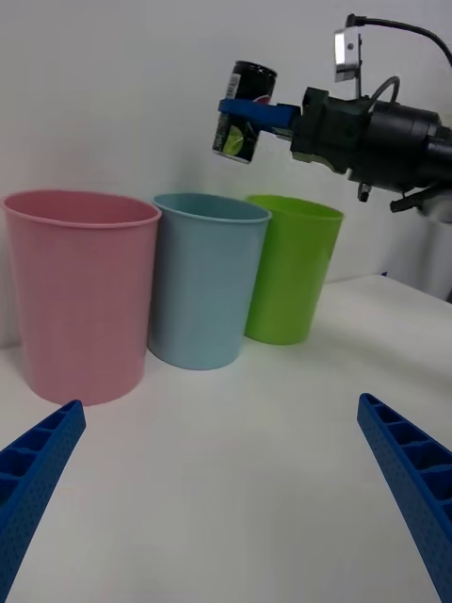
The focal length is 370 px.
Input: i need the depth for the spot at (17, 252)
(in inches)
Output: 14.0 in or so.
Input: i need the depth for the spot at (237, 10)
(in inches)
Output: 20.6 in or so.
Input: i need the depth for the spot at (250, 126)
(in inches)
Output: 15.3 in or so.
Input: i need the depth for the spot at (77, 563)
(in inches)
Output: 10.5 in or so.
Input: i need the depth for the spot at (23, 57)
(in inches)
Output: 16.0 in or so.
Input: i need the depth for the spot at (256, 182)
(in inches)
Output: 25.8 in or so.
